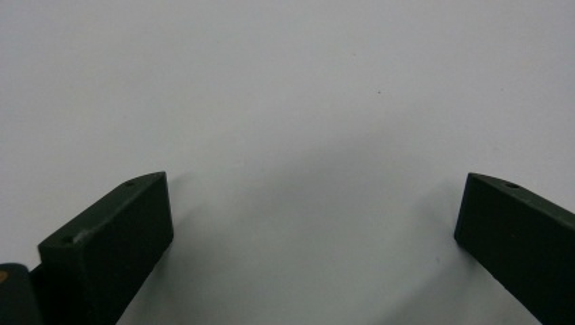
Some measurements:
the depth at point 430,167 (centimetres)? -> ~10.9 centimetres.
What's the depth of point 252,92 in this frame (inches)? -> ~5.0 inches.
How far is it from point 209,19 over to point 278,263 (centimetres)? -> ~12.3 centimetres.
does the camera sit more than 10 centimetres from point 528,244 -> Nope.
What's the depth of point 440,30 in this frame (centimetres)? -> ~14.2 centimetres.
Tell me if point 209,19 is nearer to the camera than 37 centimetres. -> Yep.
